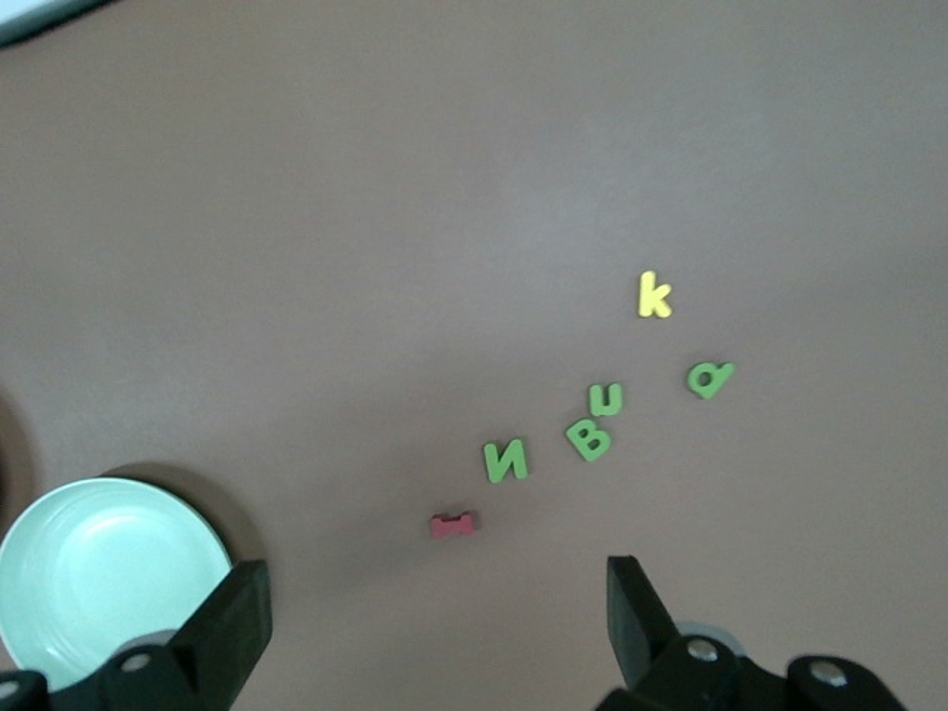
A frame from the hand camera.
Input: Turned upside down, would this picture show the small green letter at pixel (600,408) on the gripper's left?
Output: yes
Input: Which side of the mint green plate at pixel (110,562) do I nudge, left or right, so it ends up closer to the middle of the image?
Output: left
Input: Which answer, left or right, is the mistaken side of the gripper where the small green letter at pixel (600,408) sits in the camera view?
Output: left
